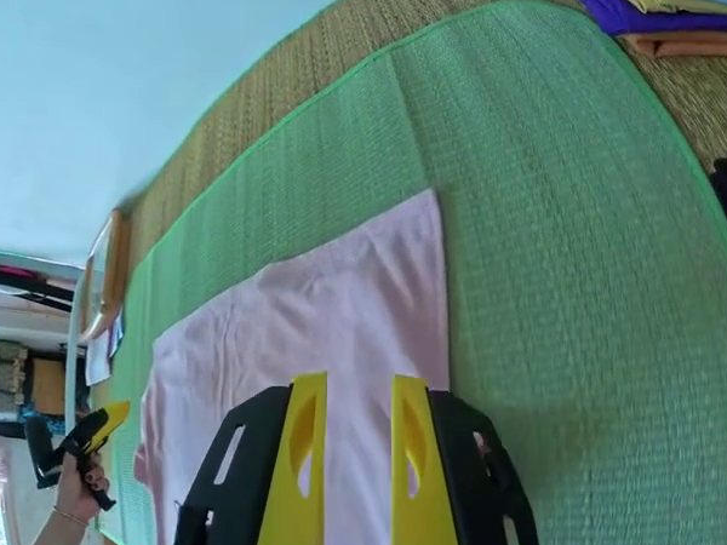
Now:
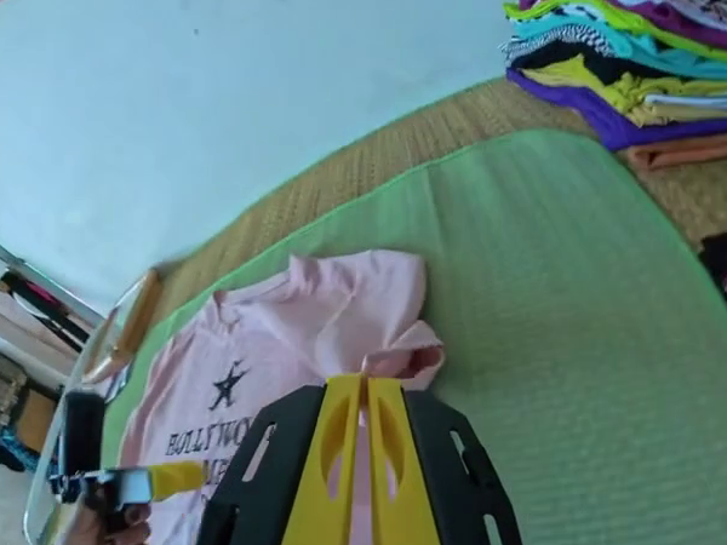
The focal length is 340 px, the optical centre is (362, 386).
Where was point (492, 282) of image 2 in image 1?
[476, 198]
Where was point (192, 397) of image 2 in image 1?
[191, 341]
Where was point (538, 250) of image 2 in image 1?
[527, 156]
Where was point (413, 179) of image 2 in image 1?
[376, 68]
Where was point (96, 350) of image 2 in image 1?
[85, 304]
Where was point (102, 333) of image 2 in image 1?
[85, 286]
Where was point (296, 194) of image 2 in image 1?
[246, 97]
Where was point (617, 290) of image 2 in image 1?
[616, 212]
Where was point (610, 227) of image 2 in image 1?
[609, 130]
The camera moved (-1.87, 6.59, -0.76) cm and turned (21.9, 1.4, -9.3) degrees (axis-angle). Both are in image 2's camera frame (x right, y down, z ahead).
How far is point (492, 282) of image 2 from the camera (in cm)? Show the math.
Same point in image 1: (476, 198)
Lens distortion: too large to triangulate
Depth by eye ≈ 31.8 cm
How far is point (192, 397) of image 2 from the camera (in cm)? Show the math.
Same point in image 1: (191, 341)
Lens distortion: too large to triangulate
Depth by eye ≈ 56.9 cm
